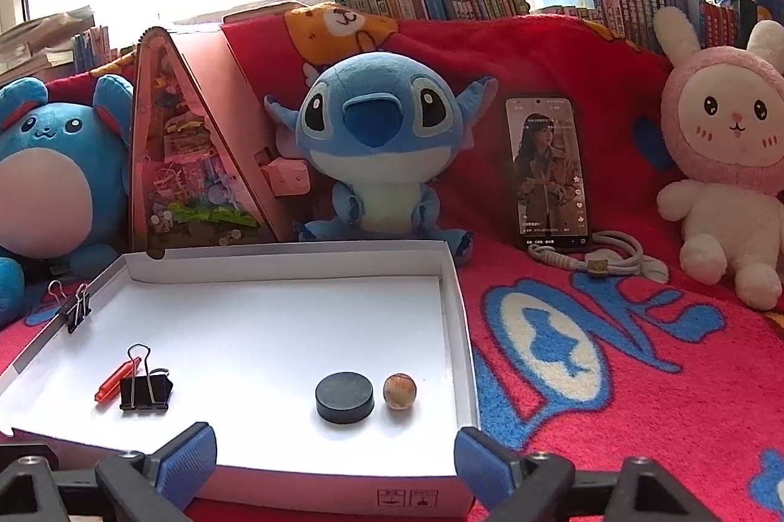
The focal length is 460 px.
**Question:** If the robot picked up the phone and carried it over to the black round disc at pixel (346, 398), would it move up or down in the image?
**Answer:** Down.

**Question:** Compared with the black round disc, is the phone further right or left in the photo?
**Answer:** Right.

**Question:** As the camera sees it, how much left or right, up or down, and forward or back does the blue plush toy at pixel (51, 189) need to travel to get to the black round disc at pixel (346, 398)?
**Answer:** Right: 0.299 metres, then down: 0.178 metres, then back: 0.135 metres.

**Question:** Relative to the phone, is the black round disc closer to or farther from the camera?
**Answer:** Closer.

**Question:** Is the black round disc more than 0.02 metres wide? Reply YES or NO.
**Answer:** YES.

